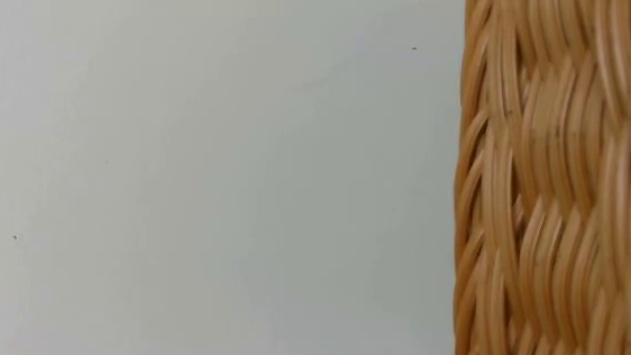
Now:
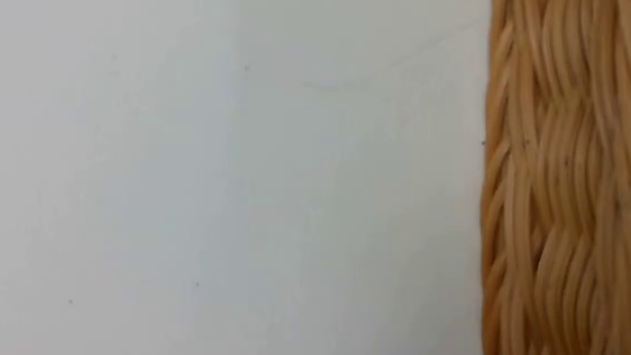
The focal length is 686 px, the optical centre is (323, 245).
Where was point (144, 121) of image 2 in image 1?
[224, 20]
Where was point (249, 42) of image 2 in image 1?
out of view
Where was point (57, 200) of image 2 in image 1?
[179, 54]
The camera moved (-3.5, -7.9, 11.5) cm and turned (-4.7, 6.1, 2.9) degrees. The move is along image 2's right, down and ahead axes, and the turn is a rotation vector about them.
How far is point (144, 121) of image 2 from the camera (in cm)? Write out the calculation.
Same point in image 1: (224, 20)
Lens distortion: small
With the camera's turn undone = (224, 20) rotated by (4.7, -6.1, -2.9) degrees = (130, -43)
Shift in y = -43 − 121 = -164 px
Pixels from centre = -43 − 245 = -288 px
Depth = (focal length × move down − pixels from centre × move ahead) ÷ shift = (686 × (-7.9) − (-288) × 11.5) ÷ (-164) = (-5419.4 − (-3312)) ÷ (-164) = -2107.4 ÷ (-164) = 12.9 cm
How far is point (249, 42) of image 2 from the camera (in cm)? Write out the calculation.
Same point in image 1: out of view, so can't triangulate
Depth ≈ 13.9 cm
